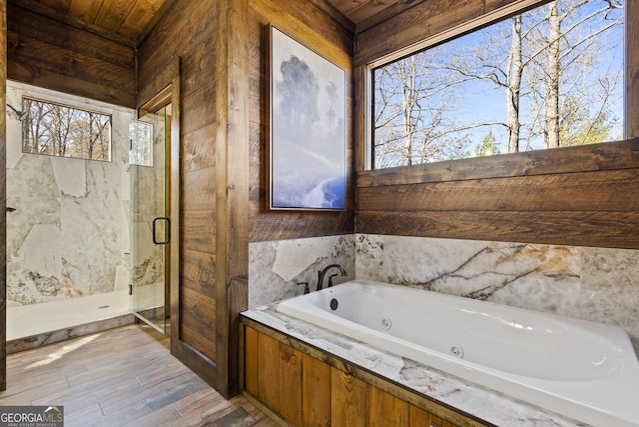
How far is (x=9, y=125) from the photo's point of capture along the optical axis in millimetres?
2869

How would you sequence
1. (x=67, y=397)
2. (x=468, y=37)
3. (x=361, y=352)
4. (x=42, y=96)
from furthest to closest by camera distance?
(x=42, y=96)
(x=468, y=37)
(x=67, y=397)
(x=361, y=352)

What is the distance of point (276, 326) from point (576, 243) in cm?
164

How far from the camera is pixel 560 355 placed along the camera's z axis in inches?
54.8

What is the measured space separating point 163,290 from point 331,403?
1.85 meters

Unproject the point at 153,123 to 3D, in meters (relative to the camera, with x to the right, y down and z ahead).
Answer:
(-1.46, -0.79, 2.57)

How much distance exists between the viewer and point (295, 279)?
6.63ft

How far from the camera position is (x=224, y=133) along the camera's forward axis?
5.45 ft

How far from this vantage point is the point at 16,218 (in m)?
2.89

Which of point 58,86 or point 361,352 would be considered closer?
point 361,352

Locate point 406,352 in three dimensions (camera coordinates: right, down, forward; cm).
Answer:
(34, 53, 113)

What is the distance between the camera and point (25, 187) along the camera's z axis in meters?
2.95

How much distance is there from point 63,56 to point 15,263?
2.05 metres

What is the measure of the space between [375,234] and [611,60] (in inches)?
67.0

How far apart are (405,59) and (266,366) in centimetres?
240

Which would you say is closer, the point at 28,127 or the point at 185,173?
the point at 185,173

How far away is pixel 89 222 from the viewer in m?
3.33

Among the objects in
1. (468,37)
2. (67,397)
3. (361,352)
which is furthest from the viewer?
(468,37)

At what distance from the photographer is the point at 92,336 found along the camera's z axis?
2434mm

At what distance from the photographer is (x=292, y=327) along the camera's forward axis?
1.44m

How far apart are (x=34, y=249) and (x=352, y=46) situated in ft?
12.1

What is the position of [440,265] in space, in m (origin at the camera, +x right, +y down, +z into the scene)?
(0.84, 0.36, 2.04)

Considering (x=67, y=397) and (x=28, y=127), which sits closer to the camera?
(x=67, y=397)
